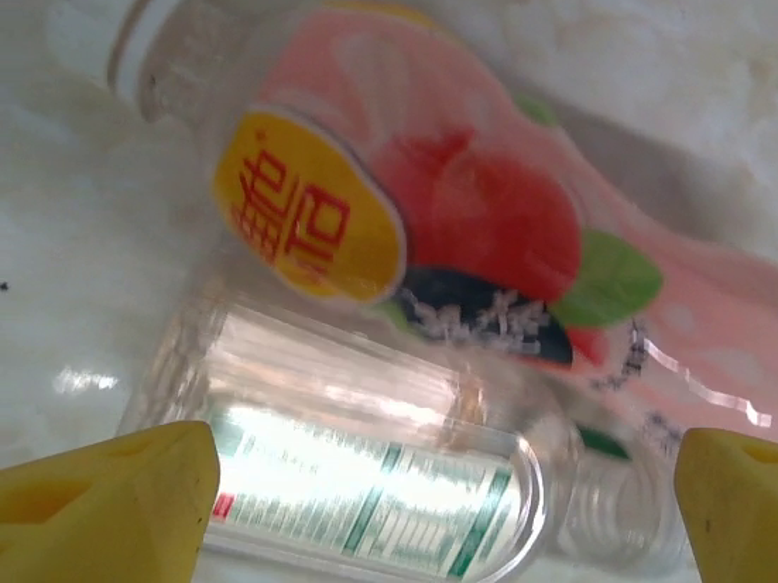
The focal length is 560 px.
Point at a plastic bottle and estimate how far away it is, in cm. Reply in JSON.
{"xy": [415, 195], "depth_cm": 10.2}
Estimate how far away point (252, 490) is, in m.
0.112
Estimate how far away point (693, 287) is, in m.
0.127
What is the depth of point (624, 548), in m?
0.165
